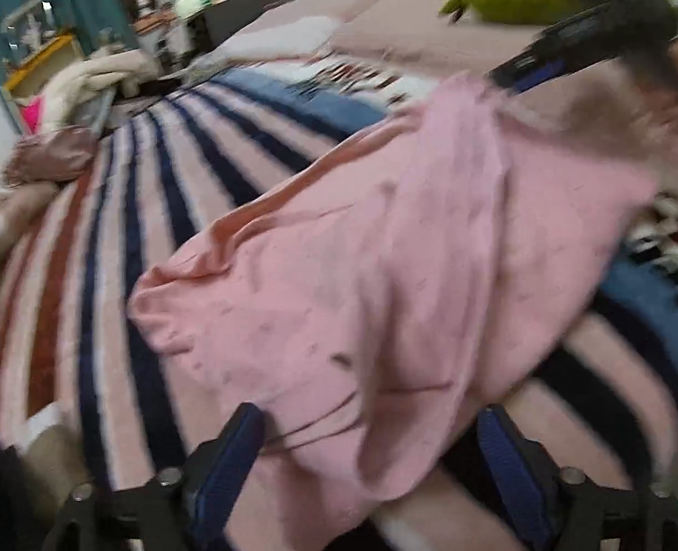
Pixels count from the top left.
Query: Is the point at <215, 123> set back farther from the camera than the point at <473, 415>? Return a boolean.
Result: True
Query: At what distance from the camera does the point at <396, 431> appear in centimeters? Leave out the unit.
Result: 12.9
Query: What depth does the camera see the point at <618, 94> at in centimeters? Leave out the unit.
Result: 23.2
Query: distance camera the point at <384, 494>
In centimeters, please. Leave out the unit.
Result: 11.2
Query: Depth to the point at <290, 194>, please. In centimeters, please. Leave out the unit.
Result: 28.6
